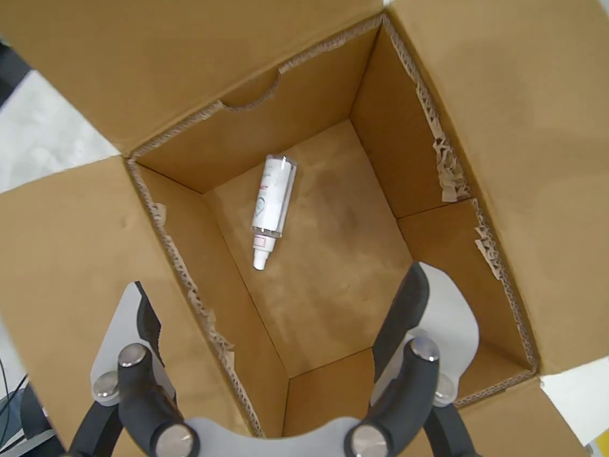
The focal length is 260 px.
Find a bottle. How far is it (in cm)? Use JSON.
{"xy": [272, 207], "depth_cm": 32.2}
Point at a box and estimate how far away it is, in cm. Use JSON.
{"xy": [487, 131], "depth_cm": 16.4}
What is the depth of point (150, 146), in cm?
22.0
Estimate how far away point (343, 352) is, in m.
0.366
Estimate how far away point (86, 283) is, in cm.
20.7
